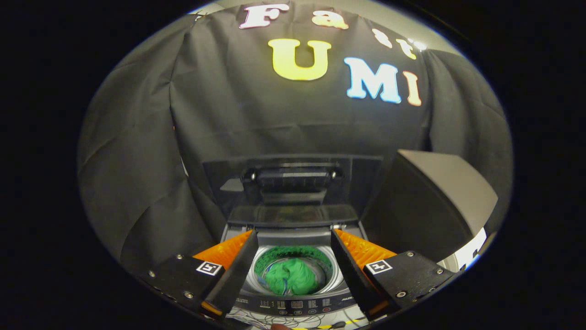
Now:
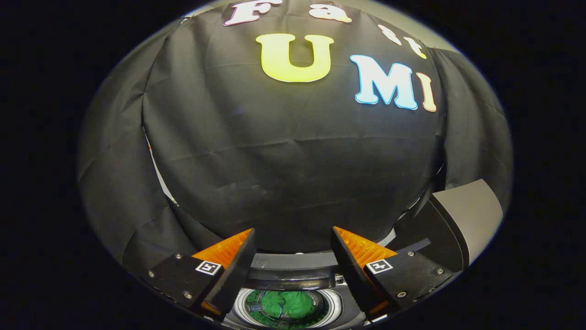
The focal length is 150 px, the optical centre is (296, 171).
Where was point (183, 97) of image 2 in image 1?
[208, 87]
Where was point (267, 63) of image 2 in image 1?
[277, 64]
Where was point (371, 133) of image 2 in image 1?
[360, 121]
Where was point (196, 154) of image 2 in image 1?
[216, 134]
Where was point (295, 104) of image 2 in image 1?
[298, 97]
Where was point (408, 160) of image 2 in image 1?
[394, 146]
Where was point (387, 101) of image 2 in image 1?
[374, 96]
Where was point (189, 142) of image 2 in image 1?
[211, 124]
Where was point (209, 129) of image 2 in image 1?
[229, 114]
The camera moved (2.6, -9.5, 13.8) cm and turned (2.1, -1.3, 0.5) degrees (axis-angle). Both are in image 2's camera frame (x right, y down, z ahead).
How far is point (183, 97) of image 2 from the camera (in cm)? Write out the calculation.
Same point in image 1: (208, 87)
Lens distortion: too large to triangulate
Depth ≈ 35.2 cm
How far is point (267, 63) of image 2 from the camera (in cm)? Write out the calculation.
Same point in image 1: (277, 64)
Lens distortion: too large to triangulate
Depth ≈ 42.3 cm
